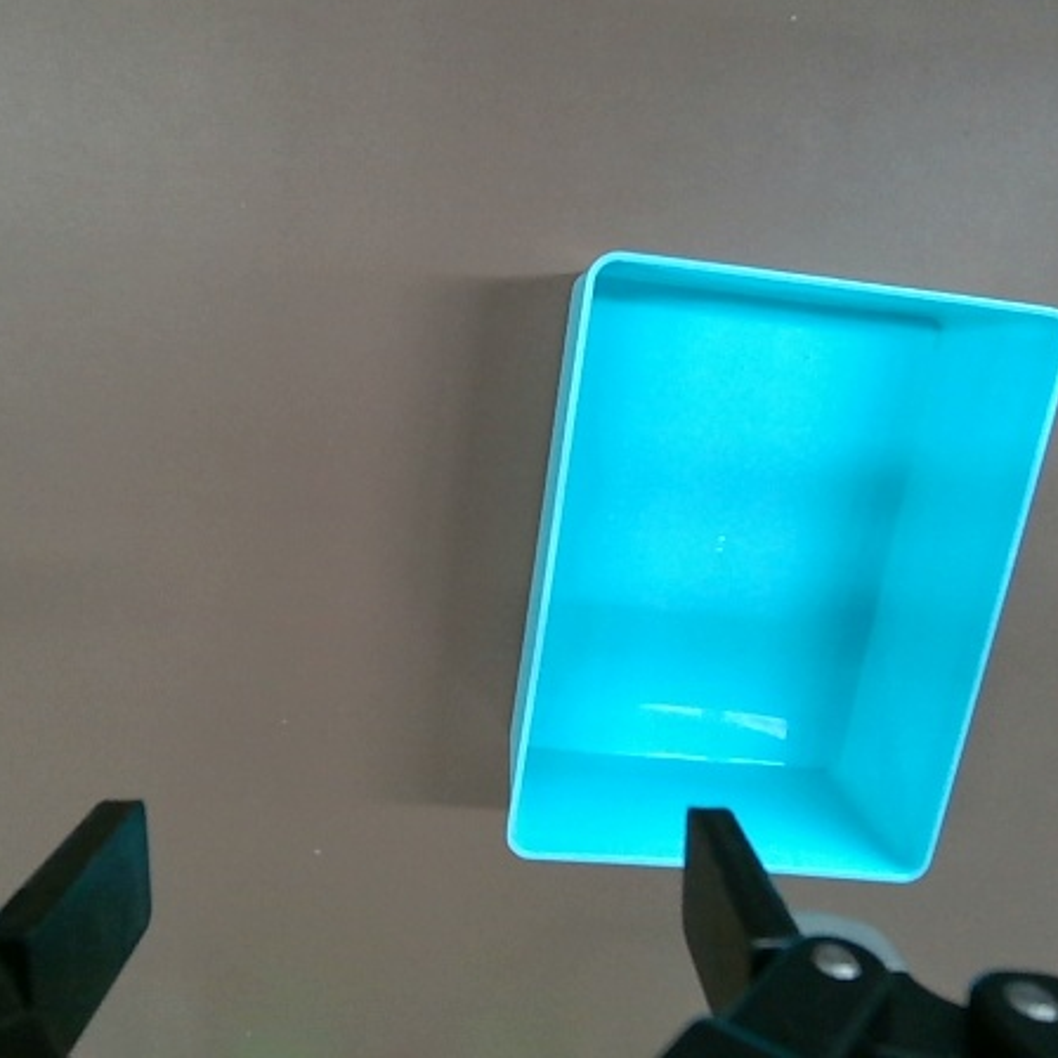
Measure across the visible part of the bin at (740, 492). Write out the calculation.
True size ≈ 24.5 cm
Opposite edges: (538, 548), (999, 612)
Size in pixels = √((999 − 538)² + (612 − 548)²) = 465 px
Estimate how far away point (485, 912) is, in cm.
61.0
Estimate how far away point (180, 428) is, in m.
0.521
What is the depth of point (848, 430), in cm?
54.0
